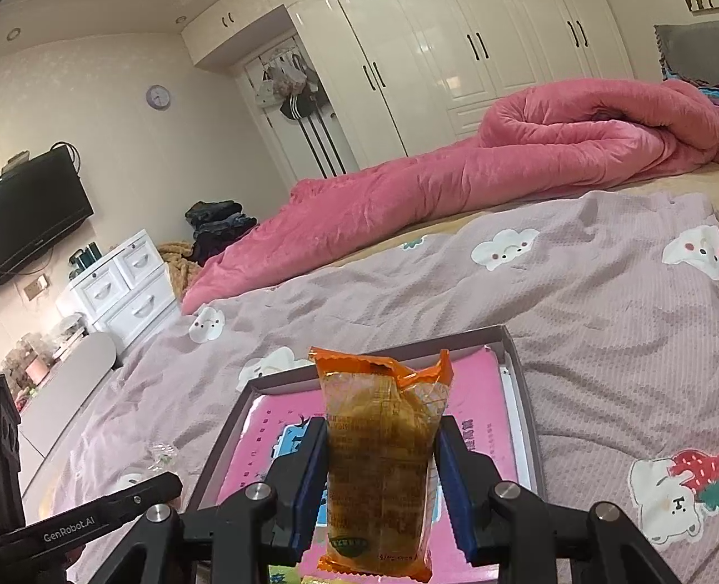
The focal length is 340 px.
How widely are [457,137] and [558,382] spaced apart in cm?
249.5

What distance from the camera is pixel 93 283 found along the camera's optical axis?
3.982ft

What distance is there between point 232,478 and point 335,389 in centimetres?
28.2

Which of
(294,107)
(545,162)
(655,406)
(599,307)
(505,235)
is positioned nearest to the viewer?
(655,406)

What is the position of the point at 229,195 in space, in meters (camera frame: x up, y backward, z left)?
(0.844, -2.679, 1.099)

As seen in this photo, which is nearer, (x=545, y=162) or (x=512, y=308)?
(x=512, y=308)

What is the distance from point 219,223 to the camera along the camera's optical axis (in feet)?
7.03

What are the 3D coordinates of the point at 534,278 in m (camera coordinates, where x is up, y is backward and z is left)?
(0.020, -0.346, -0.194)

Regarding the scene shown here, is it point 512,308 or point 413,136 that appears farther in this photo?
point 413,136

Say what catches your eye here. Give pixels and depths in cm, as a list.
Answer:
- orange-ended cake packet (383, 461): 9.8 cm

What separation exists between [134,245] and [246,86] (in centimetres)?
239.9

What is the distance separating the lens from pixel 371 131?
2.46 m

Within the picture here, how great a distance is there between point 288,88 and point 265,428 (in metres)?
3.35

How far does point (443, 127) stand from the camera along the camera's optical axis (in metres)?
2.31

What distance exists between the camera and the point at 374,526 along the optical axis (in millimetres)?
98

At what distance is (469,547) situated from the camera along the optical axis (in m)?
0.06

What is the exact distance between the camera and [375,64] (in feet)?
7.08

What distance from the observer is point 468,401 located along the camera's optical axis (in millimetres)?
271
